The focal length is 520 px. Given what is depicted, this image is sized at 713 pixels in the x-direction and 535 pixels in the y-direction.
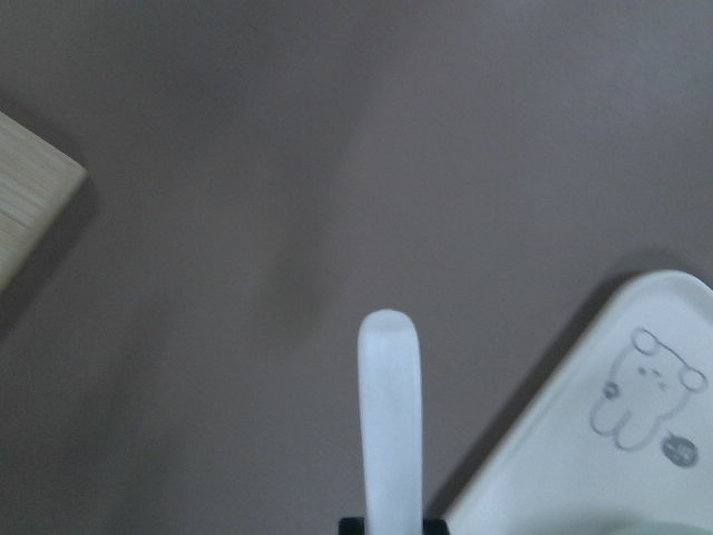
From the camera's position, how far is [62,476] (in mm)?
252

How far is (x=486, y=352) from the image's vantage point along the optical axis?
0.908ft

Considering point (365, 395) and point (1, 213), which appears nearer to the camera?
point (365, 395)

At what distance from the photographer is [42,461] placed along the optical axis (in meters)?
0.250

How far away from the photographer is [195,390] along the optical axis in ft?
0.845

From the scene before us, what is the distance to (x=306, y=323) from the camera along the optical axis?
0.261 meters

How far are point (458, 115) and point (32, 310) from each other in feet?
0.744

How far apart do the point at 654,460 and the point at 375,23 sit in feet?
0.931

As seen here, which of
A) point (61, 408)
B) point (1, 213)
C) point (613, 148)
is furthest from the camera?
point (613, 148)

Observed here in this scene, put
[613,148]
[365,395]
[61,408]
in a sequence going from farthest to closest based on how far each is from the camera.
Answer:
[613,148] → [61,408] → [365,395]

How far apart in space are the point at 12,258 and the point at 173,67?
0.369 ft

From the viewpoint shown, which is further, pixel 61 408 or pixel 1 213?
pixel 61 408

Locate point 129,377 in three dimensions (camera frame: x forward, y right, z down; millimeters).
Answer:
(253, -111, 52)

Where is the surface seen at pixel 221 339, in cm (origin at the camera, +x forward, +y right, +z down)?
(25.7, -6.7, 3.4)

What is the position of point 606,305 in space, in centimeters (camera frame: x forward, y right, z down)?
(28.1, 13.5, 1.9)

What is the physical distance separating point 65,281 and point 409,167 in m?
0.175

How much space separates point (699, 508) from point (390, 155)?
275 millimetres

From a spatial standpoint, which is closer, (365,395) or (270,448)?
(365,395)

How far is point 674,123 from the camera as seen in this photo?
279 millimetres

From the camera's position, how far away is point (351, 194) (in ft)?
0.849

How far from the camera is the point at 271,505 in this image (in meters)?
0.268

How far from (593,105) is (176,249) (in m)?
0.226

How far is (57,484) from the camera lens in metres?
0.252
